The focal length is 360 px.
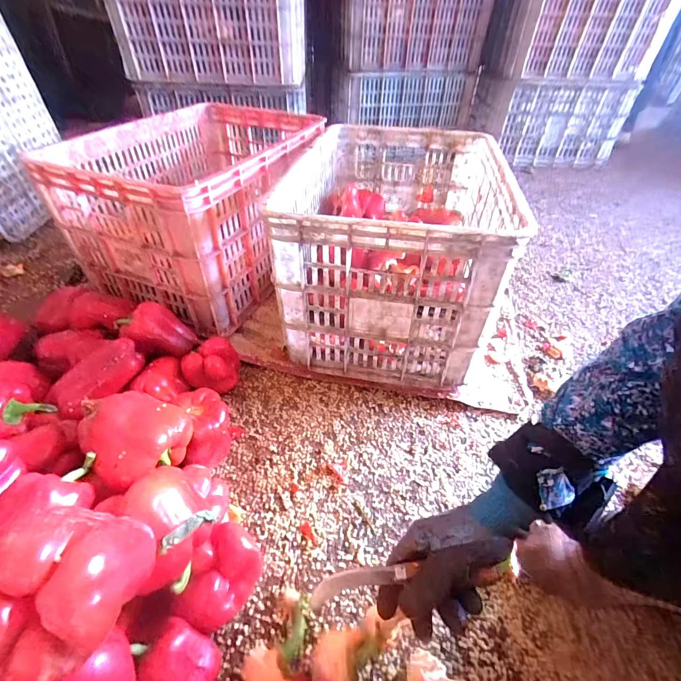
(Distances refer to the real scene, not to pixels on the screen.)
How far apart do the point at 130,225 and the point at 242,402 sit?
344 millimetres

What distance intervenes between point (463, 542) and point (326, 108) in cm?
175.9

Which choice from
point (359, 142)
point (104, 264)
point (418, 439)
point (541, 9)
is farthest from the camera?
point (541, 9)

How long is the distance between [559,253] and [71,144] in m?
1.158

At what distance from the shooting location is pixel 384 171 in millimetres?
872

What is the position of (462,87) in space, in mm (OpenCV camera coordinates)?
(478, -989, 1418)

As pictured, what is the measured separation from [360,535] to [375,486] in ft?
0.225

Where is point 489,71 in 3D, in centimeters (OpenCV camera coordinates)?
(60.6, -109.2, 146.9)

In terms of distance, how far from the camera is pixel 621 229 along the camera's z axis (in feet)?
3.699

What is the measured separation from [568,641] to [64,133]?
8.740 ft

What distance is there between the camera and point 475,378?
2.131ft

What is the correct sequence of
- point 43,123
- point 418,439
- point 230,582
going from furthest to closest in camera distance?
point 43,123
point 418,439
point 230,582

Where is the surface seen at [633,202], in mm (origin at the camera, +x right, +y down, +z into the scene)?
(1004, -473, 1242)

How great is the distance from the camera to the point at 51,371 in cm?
56.9

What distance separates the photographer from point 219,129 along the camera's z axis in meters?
0.979

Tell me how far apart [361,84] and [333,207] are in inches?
34.70

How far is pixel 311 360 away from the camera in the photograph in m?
0.637

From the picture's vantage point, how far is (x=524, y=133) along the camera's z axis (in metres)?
1.462

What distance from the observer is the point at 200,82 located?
111.2 centimetres

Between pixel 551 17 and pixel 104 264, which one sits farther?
pixel 551 17

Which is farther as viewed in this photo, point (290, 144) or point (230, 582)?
point (290, 144)

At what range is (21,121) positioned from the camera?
898 mm

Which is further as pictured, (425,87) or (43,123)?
(425,87)
